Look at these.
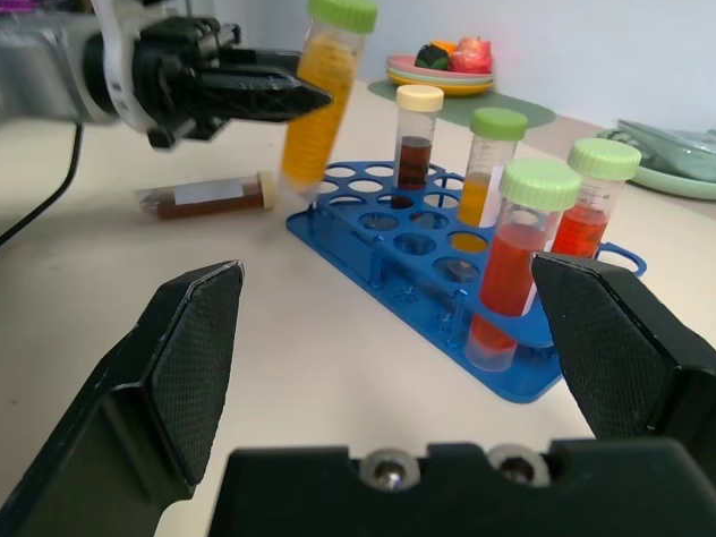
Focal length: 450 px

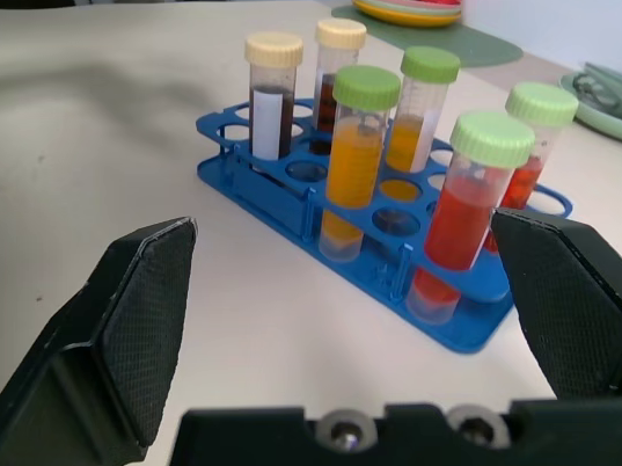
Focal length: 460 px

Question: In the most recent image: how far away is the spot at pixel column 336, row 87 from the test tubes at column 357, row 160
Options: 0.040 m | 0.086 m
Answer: 0.040 m

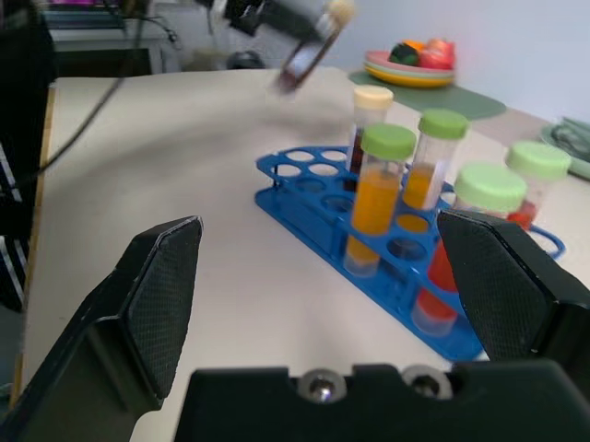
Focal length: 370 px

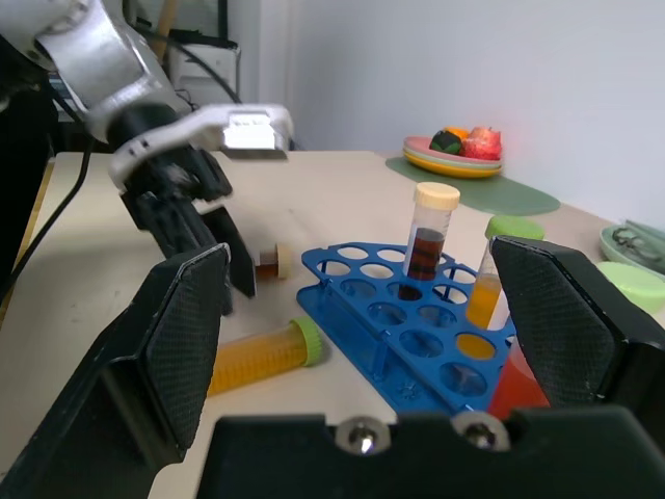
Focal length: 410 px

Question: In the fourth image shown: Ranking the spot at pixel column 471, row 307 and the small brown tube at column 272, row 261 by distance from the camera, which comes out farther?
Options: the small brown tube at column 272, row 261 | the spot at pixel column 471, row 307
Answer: the small brown tube at column 272, row 261

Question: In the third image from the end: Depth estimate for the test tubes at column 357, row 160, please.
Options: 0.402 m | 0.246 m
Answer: 0.246 m

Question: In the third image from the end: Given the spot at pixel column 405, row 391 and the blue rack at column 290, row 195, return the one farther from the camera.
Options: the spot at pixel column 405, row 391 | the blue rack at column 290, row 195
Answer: the blue rack at column 290, row 195

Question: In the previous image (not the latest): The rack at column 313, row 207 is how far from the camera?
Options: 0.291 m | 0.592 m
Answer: 0.291 m

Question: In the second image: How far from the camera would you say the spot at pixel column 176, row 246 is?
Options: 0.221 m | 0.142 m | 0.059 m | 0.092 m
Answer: 0.092 m

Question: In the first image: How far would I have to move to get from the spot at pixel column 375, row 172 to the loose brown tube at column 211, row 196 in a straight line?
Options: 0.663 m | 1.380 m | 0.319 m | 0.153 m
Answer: 0.153 m

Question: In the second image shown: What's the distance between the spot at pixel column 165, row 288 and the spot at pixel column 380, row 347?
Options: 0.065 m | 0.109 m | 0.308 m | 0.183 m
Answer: 0.183 m

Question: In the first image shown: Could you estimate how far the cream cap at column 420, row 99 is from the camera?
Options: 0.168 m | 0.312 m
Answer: 0.312 m

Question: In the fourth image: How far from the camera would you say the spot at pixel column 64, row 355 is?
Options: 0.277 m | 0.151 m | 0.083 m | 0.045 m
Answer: 0.277 m

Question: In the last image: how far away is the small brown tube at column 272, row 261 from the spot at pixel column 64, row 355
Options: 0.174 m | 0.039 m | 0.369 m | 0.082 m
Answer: 0.174 m

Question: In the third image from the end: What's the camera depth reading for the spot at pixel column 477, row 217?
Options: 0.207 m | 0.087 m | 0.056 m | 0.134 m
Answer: 0.207 m

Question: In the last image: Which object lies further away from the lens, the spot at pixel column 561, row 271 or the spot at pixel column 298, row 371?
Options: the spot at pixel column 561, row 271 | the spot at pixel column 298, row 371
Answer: the spot at pixel column 298, row 371

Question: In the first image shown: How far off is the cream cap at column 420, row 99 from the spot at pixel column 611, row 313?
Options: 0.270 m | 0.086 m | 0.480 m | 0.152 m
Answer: 0.270 m

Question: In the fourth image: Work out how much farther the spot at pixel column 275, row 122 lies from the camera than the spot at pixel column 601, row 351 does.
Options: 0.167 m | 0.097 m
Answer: 0.167 m

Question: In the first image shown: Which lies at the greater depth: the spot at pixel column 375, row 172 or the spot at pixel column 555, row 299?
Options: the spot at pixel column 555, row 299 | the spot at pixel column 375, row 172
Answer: the spot at pixel column 375, row 172

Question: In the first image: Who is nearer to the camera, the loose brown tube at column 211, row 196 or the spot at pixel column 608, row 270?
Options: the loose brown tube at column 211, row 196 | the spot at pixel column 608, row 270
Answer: the spot at pixel column 608, row 270

